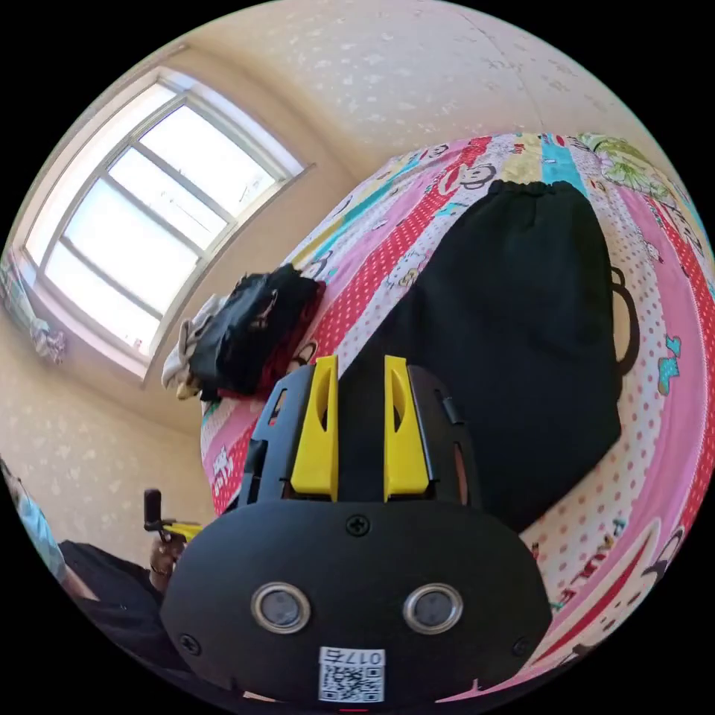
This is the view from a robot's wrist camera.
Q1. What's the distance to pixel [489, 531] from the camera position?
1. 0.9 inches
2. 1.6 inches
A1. 2. 1.6 inches

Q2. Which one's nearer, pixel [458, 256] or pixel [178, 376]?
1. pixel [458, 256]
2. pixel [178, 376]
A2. 1. pixel [458, 256]

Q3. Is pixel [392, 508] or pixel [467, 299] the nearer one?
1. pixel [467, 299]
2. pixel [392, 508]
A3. 2. pixel [392, 508]

